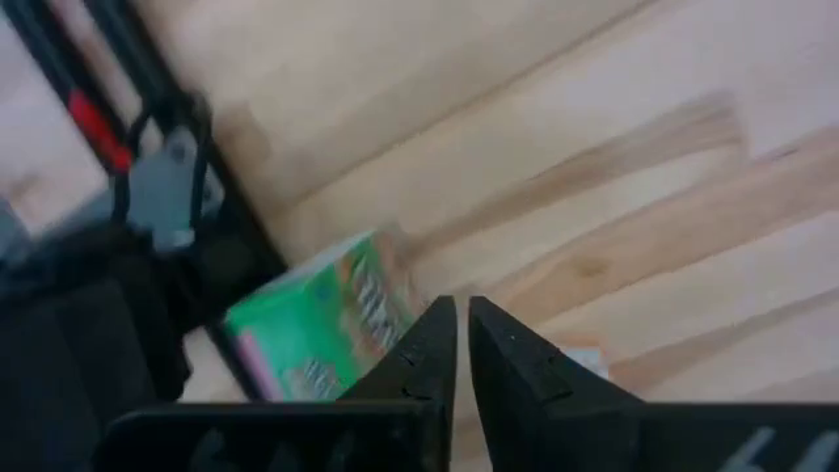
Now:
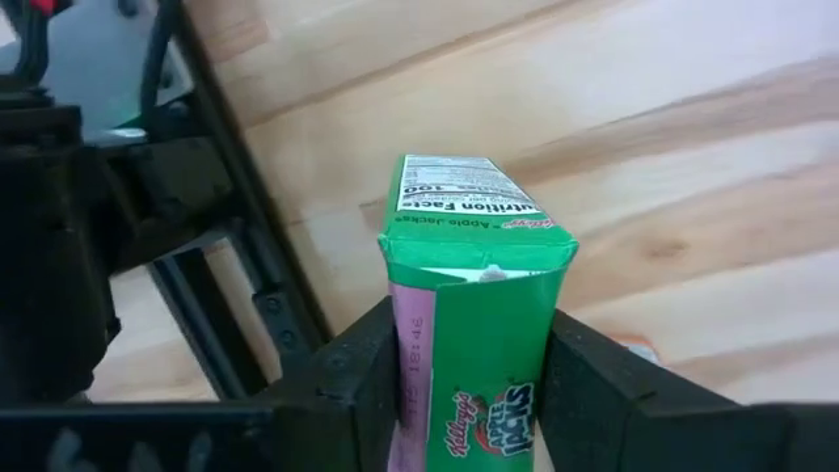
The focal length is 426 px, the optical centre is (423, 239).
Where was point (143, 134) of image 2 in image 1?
[192, 234]
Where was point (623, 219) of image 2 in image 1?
[554, 249]
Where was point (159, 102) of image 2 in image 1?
[202, 212]
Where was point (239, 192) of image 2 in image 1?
[263, 266]
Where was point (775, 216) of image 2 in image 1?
[672, 232]
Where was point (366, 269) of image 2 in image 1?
hidden
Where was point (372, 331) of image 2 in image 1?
on the gripper
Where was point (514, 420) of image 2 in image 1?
moved
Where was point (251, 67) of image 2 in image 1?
[263, 176]
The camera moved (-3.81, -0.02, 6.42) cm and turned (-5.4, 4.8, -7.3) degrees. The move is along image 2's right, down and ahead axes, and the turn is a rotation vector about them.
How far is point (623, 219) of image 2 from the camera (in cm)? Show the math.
Same point in image 1: (554, 249)
Lens distortion: small
Without the rotation = (554, 249) rotated by (5.4, -4.8, 7.3) degrees = (516, 223)
Shift in x = 516 - 623 = -107 px
Pixels from centre = 516 - 423 = 93 px
Depth = (focal length * move right - pixels from centre * move ahead) / shift = (426 * (-3.81) - 93 * 6.42) / (-107) = (-1623.06 - 597.06) / (-107) = -2220.12 / (-107) = 20.7 cm
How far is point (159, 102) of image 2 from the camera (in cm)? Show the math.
Same point in image 1: (202, 212)
Lens distortion: small
Without the rotation = (202, 212) rotated by (5.4, -4.8, 7.3) degrees = (159, 137)
Shift in y = 137 - 102 = 35 px
Pixels from centre = 137 - 239 = -102 px
Depth = (focal length * move down - pixels from centre * move ahead) / shift = (426 * (-0.02) - (-102) * 6.42) / 35 = (-8.52 - (-654.84)) / 35 = 646.32 / 35 = 18.5 cm
